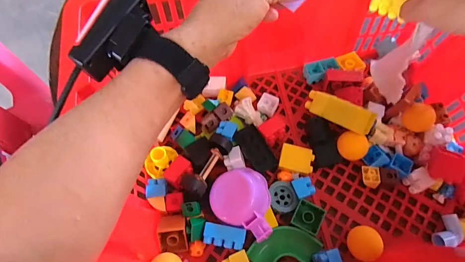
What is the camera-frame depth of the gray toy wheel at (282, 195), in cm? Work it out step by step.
Edge pixels: (283, 181), (283, 213)
True size across the line of sight ≈ 4.0 cm
Apparent size = 213 - 181 = 32 px
Focal length ≈ 310 px
Distance = focal length * true size / apparent size = 310 * 4.0 / 32 = 38.8 cm
